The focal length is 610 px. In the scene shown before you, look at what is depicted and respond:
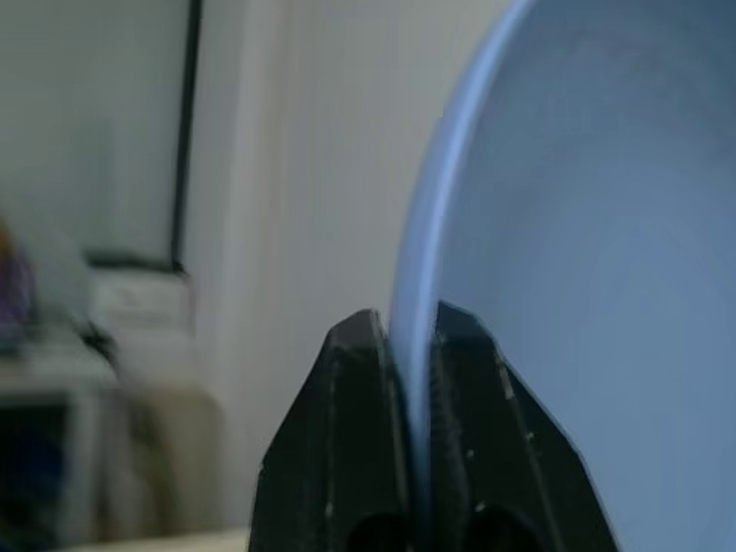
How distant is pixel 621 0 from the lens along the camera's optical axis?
4.93 inches

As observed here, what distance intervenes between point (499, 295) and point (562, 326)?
0.072 ft

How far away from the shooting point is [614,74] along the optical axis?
137 millimetres

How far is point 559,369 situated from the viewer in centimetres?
13.3

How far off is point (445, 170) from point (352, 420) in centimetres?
3.4

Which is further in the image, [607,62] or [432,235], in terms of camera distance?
[607,62]

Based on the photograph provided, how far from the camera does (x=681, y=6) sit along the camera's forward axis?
0.138 meters

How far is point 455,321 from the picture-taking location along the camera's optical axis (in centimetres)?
7.9

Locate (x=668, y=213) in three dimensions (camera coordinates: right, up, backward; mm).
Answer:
(77, 16, -160)

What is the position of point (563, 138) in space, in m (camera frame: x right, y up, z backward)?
(0.041, 0.029, -0.131)

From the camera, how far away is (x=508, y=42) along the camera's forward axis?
0.087 m

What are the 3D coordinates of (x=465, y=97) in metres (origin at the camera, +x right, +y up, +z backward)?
(0.013, 0.024, -0.084)

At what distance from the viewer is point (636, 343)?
0.151m

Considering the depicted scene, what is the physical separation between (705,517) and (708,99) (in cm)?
11.0

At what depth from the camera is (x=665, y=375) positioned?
0.159m

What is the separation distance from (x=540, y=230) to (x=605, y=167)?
27 millimetres

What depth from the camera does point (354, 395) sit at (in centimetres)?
6.7

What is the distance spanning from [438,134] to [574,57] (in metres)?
0.059

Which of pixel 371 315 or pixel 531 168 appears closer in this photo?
pixel 371 315

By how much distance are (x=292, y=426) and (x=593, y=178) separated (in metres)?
0.101
